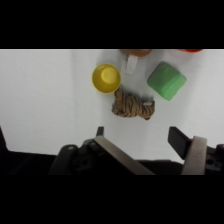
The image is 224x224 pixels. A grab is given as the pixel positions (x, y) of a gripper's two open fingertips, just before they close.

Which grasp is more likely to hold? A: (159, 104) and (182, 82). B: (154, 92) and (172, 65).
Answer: B

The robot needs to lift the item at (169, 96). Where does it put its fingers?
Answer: [[158, 95], [176, 69]]

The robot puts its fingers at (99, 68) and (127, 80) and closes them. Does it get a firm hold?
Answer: No

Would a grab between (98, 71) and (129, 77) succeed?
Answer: No

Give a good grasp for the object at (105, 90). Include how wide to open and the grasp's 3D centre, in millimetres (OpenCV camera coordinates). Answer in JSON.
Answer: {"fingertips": [[97, 64], [116, 90]], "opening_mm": 90, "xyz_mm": [-14, -102, 346]}

